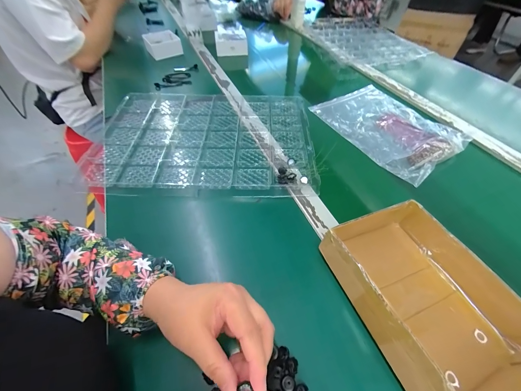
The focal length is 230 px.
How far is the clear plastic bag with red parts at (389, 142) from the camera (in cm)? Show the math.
Edges: (310, 106), (429, 175)
True size ≈ 32.2 cm
Apparent size = √((429 - 310)² + (175 - 106)²) = 138 px
Depth = focal length · true size / apparent size = 230 · 32.2 / 138 = 53.7 cm
